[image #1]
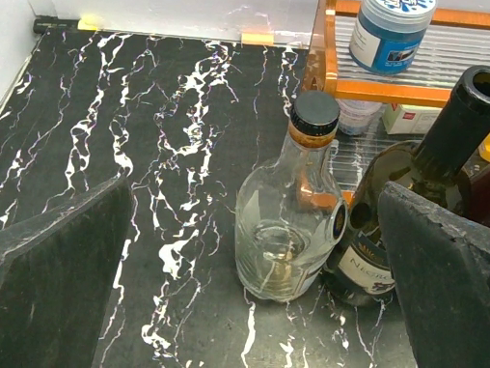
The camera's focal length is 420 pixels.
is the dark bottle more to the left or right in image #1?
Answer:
right
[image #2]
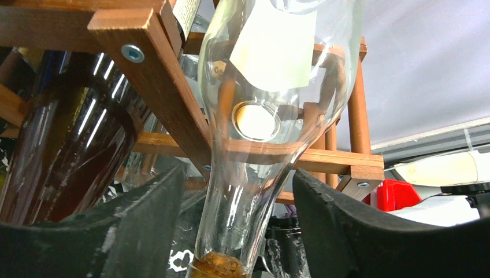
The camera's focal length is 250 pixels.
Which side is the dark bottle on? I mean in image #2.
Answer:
left
